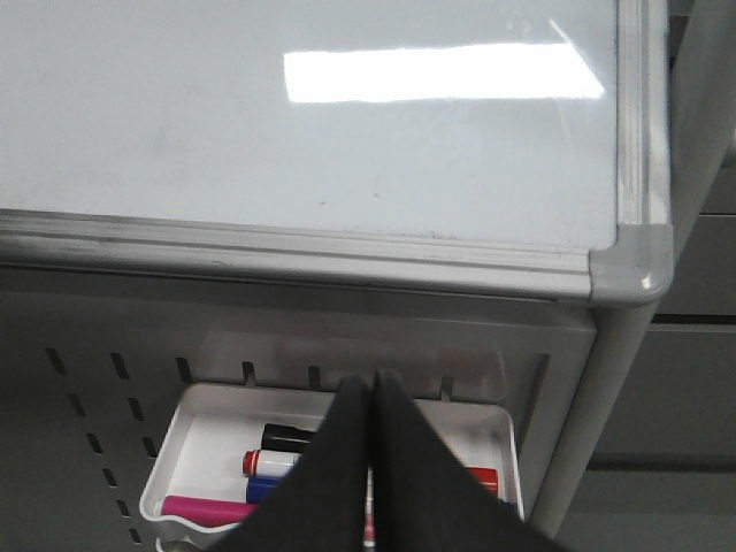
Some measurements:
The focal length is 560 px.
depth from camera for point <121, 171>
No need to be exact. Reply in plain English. From the lens, point <121, 171> is about 236 mm away.
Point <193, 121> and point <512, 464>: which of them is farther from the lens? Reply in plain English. Of point <193, 121> and point <512, 464>, the one sitting further away is point <512, 464>.
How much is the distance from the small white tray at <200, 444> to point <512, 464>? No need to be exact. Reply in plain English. distance from the small white tray at <200, 444> to point <512, 464> is roughly 185 mm
